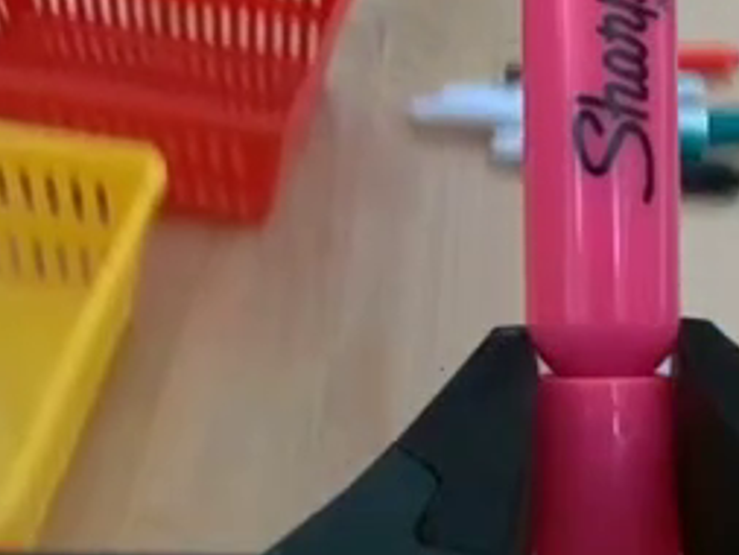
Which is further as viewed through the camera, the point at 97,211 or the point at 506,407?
the point at 97,211

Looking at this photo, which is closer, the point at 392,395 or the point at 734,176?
the point at 392,395

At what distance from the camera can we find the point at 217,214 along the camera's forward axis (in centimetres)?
32.6

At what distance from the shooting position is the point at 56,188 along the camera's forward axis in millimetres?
277

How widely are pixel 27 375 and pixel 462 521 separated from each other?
244 millimetres

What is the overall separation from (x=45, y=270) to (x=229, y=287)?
54 millimetres

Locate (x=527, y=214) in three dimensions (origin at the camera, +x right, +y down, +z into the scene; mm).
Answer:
(17, -7, 100)

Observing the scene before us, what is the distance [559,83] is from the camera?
3.76 inches

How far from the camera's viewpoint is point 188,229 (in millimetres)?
326

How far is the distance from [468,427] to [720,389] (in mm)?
24

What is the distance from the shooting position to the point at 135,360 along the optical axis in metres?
0.291

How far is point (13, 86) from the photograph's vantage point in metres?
0.285

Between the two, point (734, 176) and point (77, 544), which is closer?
point (77, 544)

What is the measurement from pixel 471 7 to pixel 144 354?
227 mm

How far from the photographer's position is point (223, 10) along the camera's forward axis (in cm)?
37.4

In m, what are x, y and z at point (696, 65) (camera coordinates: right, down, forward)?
(0.143, -0.092, 0.393)

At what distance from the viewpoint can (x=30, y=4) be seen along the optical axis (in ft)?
1.274

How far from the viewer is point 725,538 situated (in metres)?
0.077

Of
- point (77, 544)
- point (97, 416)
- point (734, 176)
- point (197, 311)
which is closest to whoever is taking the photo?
point (77, 544)

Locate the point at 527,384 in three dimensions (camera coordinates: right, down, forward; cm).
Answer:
(1.5, 1.0, 8.9)

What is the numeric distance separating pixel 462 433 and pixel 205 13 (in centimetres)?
32.9

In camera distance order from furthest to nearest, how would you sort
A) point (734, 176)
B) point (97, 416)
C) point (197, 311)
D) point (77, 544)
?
point (734, 176) > point (197, 311) > point (97, 416) > point (77, 544)

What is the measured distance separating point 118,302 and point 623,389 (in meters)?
0.187
